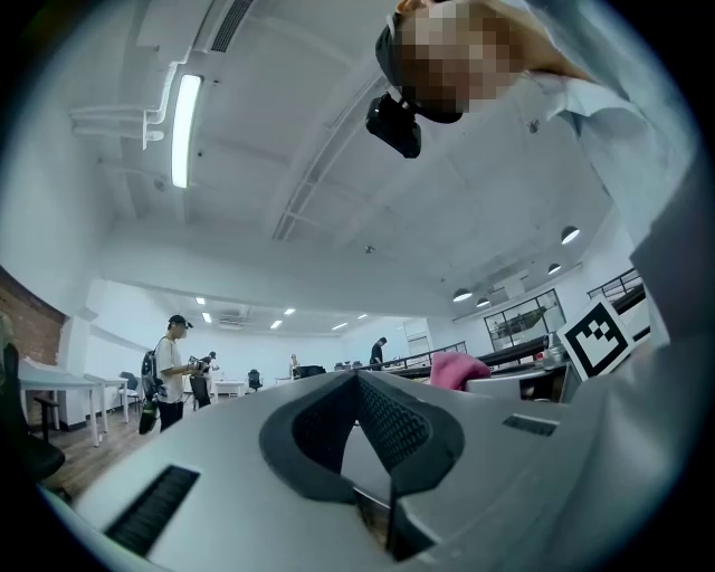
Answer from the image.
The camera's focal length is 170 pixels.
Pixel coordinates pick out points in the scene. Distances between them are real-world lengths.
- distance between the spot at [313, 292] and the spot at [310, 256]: 747 mm.
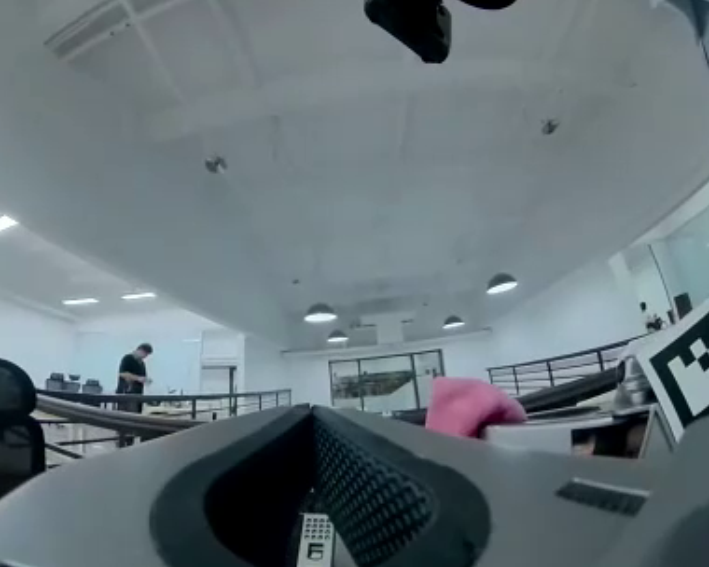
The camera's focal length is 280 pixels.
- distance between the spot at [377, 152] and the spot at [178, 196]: 2538 mm.
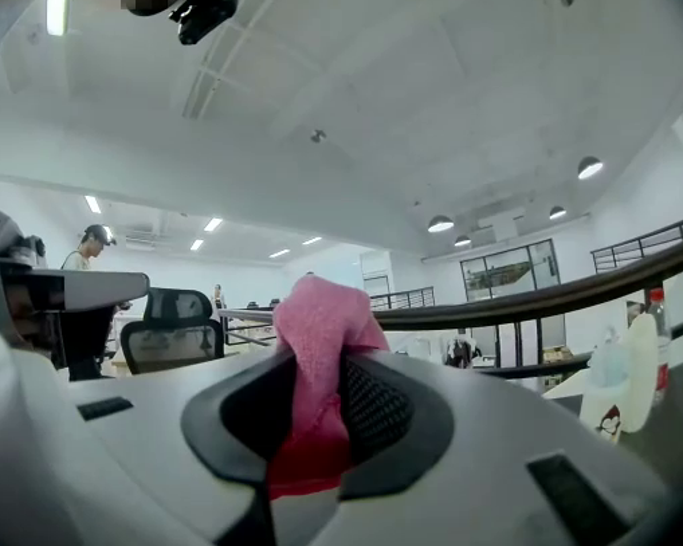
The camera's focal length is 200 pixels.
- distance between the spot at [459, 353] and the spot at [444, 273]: 3234 mm.
